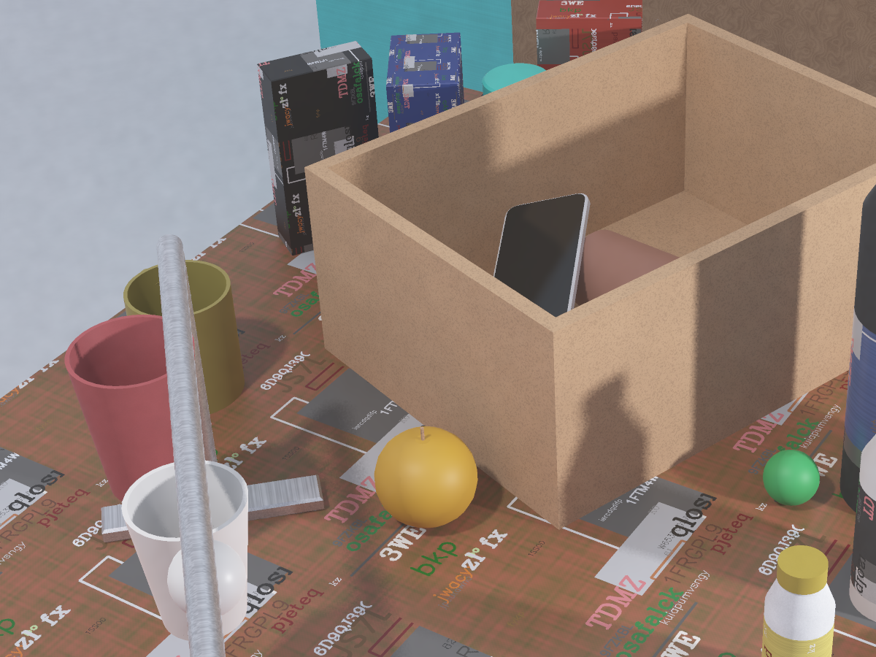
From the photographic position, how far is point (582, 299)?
58.35 inches

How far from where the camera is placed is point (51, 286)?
108.90 inches

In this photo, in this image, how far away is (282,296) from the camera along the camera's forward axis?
5.234 ft

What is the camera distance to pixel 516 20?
202.9cm

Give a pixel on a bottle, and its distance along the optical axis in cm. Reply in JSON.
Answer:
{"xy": [799, 606], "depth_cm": 111.5}

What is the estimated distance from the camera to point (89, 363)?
124.0 centimetres

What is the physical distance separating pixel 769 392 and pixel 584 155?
0.986 feet

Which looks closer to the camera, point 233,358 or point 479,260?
point 233,358

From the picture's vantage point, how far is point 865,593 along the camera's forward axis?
1221mm

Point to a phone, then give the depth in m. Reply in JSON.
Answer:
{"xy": [544, 250], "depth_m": 1.489}

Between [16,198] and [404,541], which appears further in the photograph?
[16,198]

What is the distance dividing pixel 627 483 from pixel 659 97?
0.421 meters

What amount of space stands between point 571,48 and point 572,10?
3.3cm

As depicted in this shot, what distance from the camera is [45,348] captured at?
2631mm

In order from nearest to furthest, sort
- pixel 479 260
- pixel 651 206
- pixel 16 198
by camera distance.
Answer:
pixel 479 260 < pixel 651 206 < pixel 16 198

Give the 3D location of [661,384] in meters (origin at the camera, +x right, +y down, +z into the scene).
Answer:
(0.158, 0.040, 1.321)

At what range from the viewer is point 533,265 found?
58.38 inches

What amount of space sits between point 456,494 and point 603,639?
14.9 cm

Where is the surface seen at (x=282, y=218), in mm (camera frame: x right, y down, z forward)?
(-138, -97, 1645)
